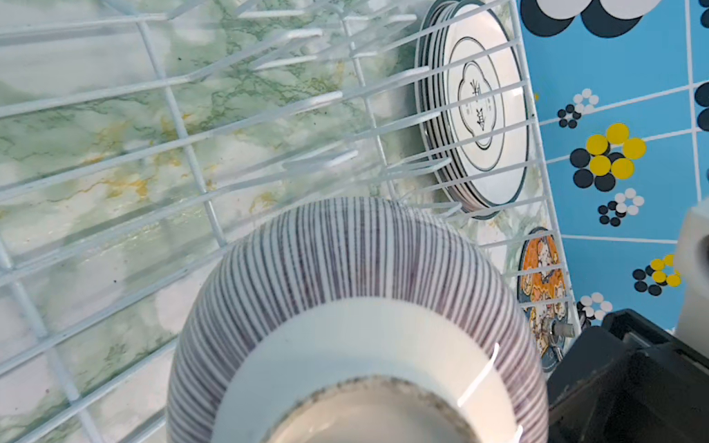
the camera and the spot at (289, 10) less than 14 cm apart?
no
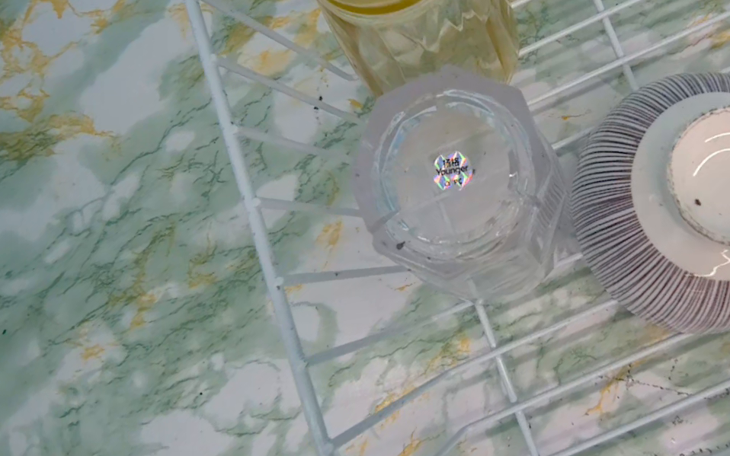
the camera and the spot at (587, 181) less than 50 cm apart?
yes
